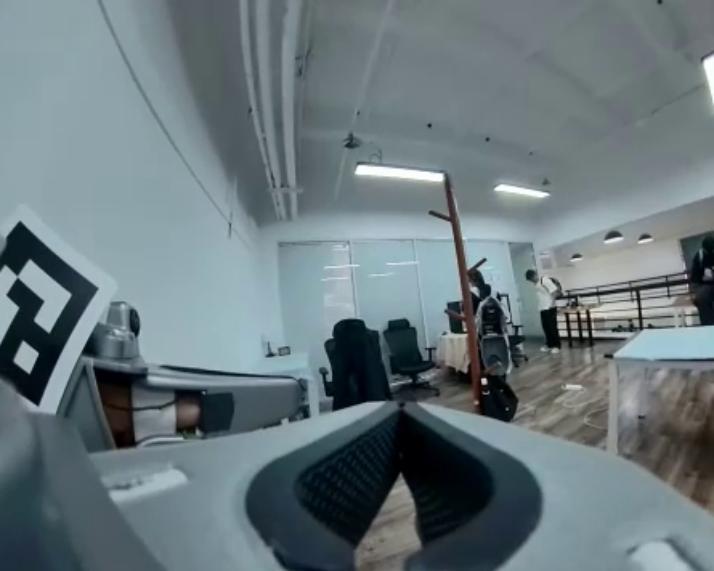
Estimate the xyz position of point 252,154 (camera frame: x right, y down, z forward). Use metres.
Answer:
(-1.381, -1.649, 2.853)

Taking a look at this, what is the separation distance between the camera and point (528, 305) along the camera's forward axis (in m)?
4.447

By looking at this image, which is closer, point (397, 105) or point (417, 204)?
point (397, 105)

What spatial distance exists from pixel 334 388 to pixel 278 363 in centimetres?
70.5

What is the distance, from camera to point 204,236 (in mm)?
1630

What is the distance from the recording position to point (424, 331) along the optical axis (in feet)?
12.380

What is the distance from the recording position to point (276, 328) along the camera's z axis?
331.2 centimetres

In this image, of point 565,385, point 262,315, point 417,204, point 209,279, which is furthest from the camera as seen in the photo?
point 417,204

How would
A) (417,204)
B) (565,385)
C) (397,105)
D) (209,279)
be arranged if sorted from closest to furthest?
(209,279) → (565,385) → (397,105) → (417,204)

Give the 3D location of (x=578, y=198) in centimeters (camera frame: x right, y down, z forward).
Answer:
(430.4, -178.1, 340.4)

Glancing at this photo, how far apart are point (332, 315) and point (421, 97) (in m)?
3.146

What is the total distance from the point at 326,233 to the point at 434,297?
2025mm

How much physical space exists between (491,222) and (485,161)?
4.311 feet

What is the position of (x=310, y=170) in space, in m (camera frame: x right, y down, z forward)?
(-0.723, -1.680, 3.412)

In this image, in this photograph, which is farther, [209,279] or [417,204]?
[417,204]

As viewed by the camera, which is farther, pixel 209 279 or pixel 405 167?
pixel 405 167

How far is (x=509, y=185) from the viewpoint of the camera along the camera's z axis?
2972 mm

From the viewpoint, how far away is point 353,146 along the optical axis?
2.197 m

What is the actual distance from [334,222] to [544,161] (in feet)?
13.586

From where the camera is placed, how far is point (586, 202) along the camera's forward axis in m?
3.268

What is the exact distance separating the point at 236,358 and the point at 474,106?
4.004 metres

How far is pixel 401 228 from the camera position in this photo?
392.0 centimetres

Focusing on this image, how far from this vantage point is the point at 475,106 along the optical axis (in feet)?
8.240
